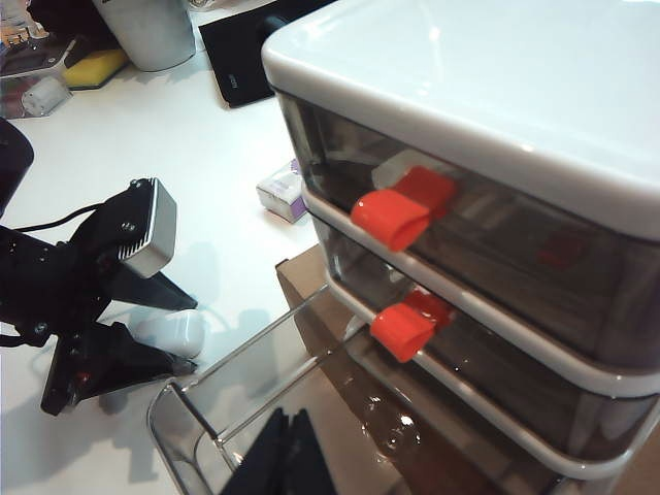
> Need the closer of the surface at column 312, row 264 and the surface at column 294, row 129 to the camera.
the surface at column 294, row 129
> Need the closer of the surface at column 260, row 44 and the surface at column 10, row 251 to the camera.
the surface at column 10, row 251
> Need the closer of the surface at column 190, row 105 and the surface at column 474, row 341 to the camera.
the surface at column 474, row 341
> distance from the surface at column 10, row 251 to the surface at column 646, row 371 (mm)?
336 millimeters
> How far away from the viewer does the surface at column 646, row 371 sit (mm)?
102 millimeters
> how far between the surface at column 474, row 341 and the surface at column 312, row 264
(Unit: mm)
162 millimeters
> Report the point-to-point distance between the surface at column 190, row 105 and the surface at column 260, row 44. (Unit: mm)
171 millimeters
